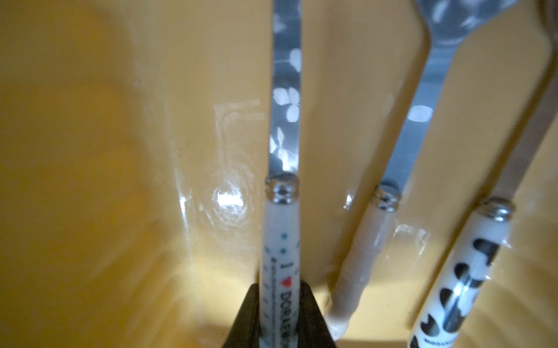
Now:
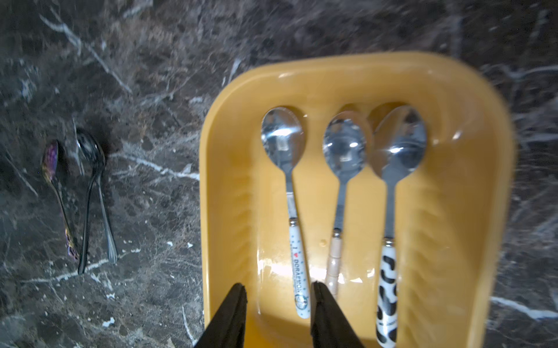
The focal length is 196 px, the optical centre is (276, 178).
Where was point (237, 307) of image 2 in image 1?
on the gripper
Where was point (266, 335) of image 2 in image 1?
out of view
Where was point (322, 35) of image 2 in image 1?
out of view
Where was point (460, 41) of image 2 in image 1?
out of view
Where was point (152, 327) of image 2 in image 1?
out of view
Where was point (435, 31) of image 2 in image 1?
out of view
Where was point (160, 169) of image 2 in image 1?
out of view
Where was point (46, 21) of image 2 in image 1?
out of view
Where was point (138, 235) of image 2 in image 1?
out of view
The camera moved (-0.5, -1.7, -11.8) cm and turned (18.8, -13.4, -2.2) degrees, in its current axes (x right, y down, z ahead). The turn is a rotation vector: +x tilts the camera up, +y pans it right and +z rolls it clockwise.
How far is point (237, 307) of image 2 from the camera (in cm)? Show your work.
Match in image 1: it moves with the camera, so can't triangulate
Estimated depth ≈ 7.6 cm
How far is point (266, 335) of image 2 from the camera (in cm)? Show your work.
Match in image 1: out of view, so can't triangulate
Estimated depth ≈ 20.4 cm
